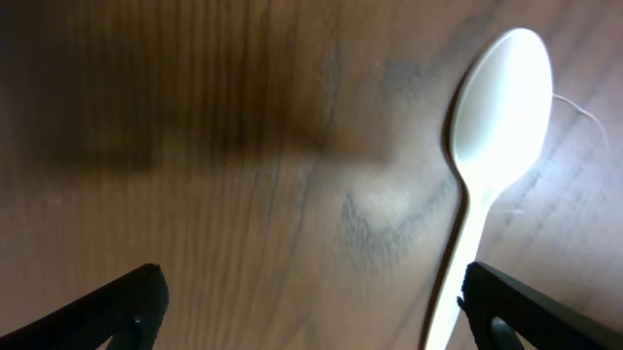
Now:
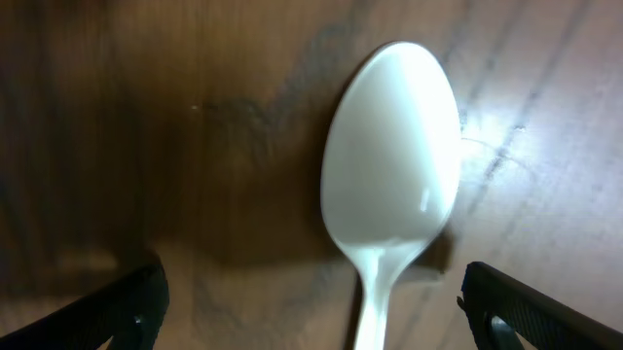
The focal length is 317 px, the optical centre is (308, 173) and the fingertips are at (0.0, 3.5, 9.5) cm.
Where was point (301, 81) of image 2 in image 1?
[449, 51]
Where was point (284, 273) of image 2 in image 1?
[411, 192]
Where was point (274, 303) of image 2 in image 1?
[399, 216]
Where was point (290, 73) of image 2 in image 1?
[443, 45]
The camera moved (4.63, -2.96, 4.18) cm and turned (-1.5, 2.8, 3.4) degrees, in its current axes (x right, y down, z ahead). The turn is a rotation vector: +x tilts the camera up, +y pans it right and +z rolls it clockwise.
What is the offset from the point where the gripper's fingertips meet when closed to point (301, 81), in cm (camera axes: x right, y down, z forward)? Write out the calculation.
Same point in image 1: (449, 51)
Lens distortion: small
Corrected for the turn = (449, 51) rotated by (1.5, -2.8, -3.4) degrees = (425, 36)
Parallax in x = 425 - 301 = 124 px
Pixels from centre = 425 - 308 = 117 px
Depth = (focal length · move right - pixels from centre · move ahead) / parallax = (317 · 4.63 - 117 · 4.18) / 124 = (1467.71 - 489.06) / 124 = 978.65 / 124 = 7.9 cm
Right of the camera = (x - centre x) · depth / focal length = (301 - 308) · 7.9 / 317 = -0.2 cm
Down from the camera = (y - centre y) · depth / focal length = (81 - 173) · 7.9 / 317 = -2.3 cm
From the fingertips = (right, down, depth) - fingertips = (-0.2, -2.3, 7.9) - (0.0, 3.5, 9.5) = (-0.2, -5.8, -1.6) cm
Between the fingers? no
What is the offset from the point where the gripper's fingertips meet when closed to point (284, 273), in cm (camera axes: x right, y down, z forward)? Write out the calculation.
Same point in image 1: (411, 192)
Lens distortion: small
Corrected for the turn = (411, 192) rotated by (1.5, -2.8, -3.4) degrees = (395, 178)
Parallax in x = 395 - 284 = 111 px
Pixels from centre = 395 - 308 = 87 px
Depth = (focal length · move right - pixels from centre · move ahead) / parallax = (317 · 4.63 - 87 · 4.18) / 111 = (1467.71 - 363.66) / 111 = 1104.05 / 111 = 9.9 cm
Right of the camera = (x - centre x) · depth / focal length = (284 - 308) · 9.9 / 317 = -0.7 cm
Down from the camera = (y - centre y) · depth / focal length = (273 - 173) · 9.9 / 317 = 3.1 cm
From the fingertips = (right, down, depth) - fingertips = (-0.7, 3.1, 9.9) - (0.0, 3.5, 9.5) = (-0.7, -0.4, 0.4) cm
Between the fingers? maybe
